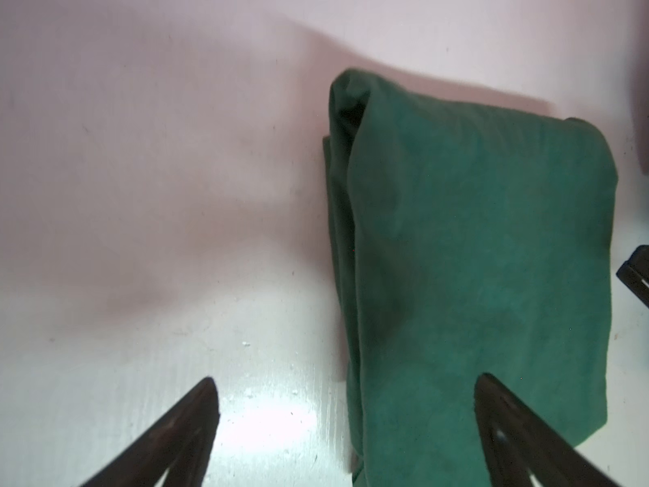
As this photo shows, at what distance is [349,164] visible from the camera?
0.388 ft

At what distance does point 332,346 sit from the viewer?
0.524 feet

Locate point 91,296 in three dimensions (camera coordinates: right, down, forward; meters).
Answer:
(-0.096, 0.020, 0.120)

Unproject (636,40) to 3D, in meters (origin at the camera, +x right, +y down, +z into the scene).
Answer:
(0.340, -0.207, 0.270)

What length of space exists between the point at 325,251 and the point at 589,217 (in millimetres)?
179

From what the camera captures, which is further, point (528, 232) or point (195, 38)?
point (528, 232)

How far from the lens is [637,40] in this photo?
27.1cm

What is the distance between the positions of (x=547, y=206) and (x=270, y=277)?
168 millimetres

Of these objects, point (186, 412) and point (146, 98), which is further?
point (146, 98)

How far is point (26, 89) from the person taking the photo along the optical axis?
110mm

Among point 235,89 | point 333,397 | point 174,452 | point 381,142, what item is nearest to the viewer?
point 174,452

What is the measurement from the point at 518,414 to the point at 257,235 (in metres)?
0.12

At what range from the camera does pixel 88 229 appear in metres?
0.12

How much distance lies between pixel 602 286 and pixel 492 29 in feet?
0.63

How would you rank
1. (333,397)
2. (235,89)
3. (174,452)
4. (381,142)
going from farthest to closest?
(333,397) → (235,89) → (381,142) → (174,452)

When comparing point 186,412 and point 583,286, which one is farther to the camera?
point 583,286

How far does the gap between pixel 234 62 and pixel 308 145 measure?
5.0cm

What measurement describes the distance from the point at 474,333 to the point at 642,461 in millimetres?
410

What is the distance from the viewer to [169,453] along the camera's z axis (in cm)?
7.4

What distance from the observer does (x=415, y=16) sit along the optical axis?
16.9 cm

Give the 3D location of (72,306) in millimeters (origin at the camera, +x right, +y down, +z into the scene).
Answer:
(-102, 24, 119)

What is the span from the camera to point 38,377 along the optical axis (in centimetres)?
11.6

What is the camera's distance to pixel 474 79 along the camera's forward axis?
0.19 meters
